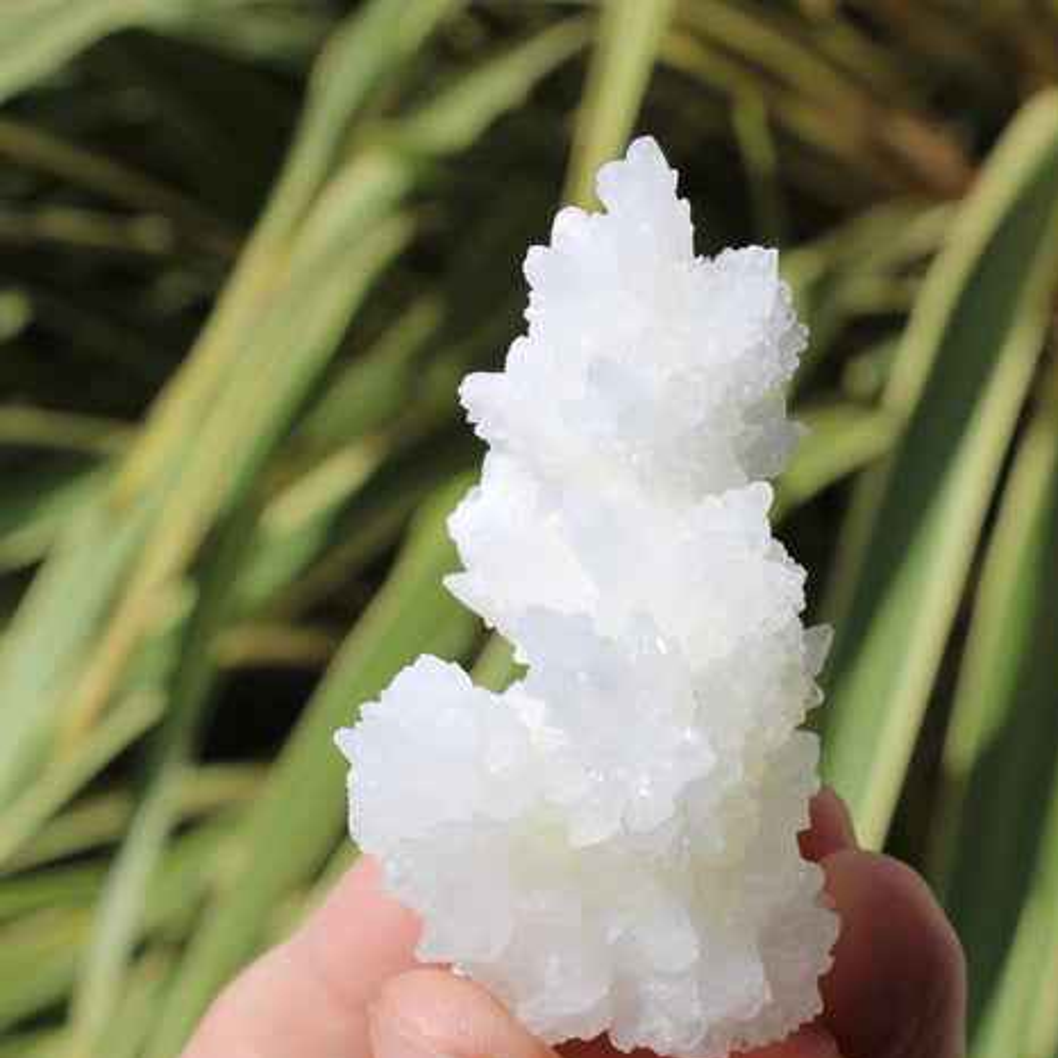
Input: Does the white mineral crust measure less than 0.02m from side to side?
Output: No
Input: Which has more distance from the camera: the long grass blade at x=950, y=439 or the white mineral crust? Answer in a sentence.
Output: The farther one is the long grass blade.
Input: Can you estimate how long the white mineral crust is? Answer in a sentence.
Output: It measures roughly 0.081m.
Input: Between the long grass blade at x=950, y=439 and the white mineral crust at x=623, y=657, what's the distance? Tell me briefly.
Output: Around 0.107m, point to point.
